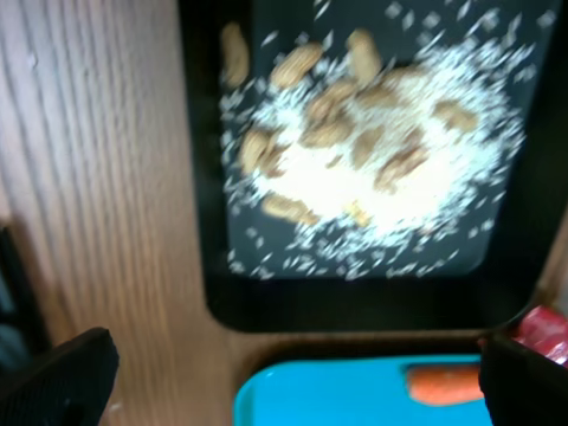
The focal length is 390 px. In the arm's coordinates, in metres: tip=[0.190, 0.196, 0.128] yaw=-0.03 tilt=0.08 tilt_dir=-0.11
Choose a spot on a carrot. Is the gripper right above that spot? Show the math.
Carrot: pixel (444, 385)
Where the gripper would land: (279, 172)
Error right in the picture ≈ 0.118 m
Error up in the picture ≈ -0.162 m
Picture right, in the arm's axes = (cos(yaw), sin(yaw)) = (cos(-0.03), sin(-0.03)) = (1.000, -0.030)
Picture up, in the arm's axes = (-sin(yaw), cos(yaw)) = (0.030, 1.000)
Move = error right × picture right + error up × picture up = 0.118 × (1.000, -0.030) + (-0.162) × (0.030, 1.000) = (0.113, -0.166) m
Goal = tip + move = (0.190, 0.196) + (0.113, -0.166) = (0.303, 0.030) m
Distance to move = √(0.113² + (-0.166)²) = 0.201 m
Lined up (within 0.02 m)? 0.201 ≥ 0.02, so no
